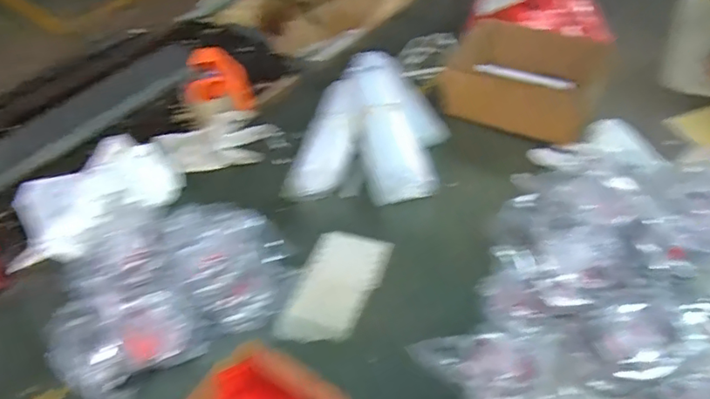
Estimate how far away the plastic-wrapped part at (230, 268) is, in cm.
68.1
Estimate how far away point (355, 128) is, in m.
0.782
